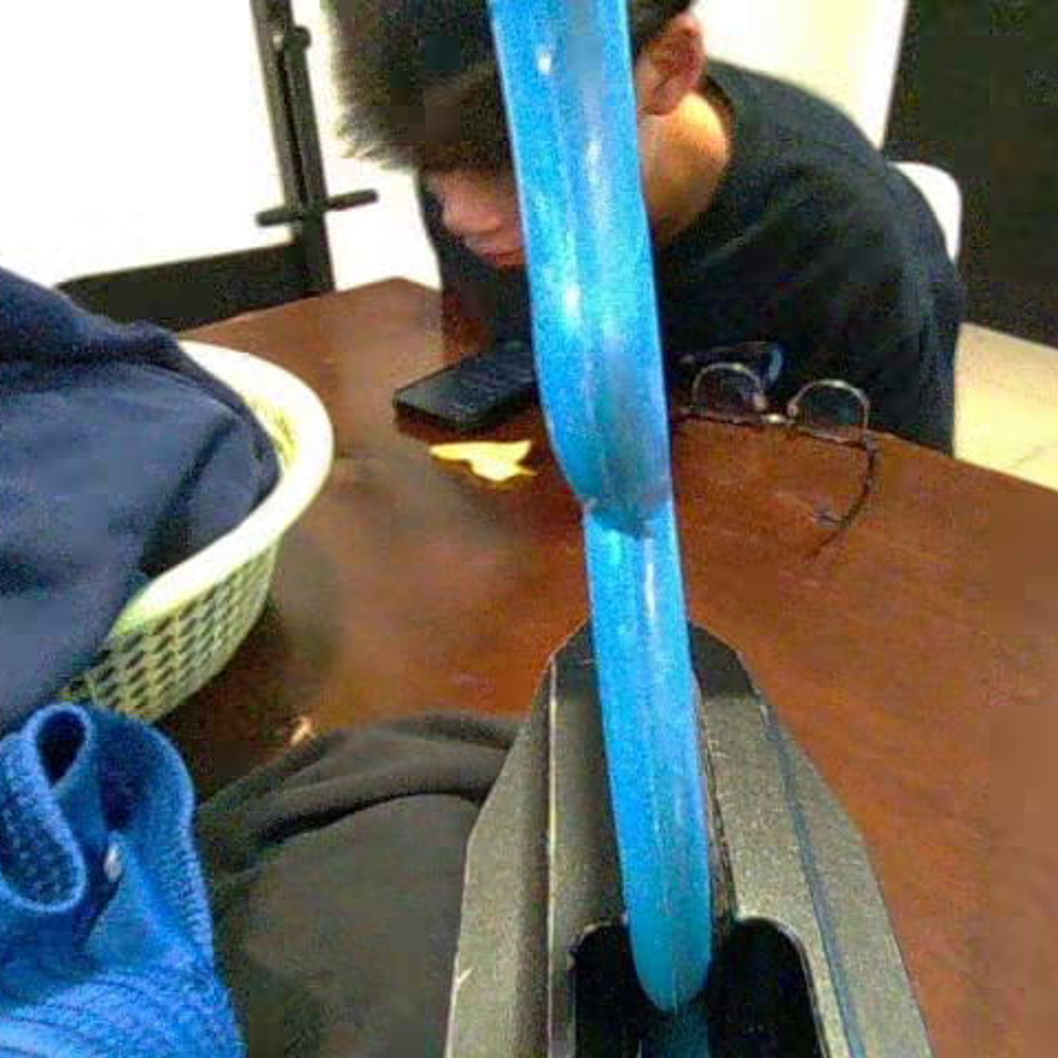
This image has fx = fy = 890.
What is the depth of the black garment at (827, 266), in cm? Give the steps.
Actual size: about 18.4 cm
Endpoints: (786, 394), (868, 143)
Size in pixels = sqrt((868 - 786)^2 + (394 - 143)^2) = 264 px
Distance = focal length * actual size / size in pixels = 890 * 18.4 / 264 = 62.0 cm
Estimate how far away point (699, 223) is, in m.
0.578
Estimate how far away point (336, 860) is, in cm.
24.5
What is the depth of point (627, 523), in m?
0.061
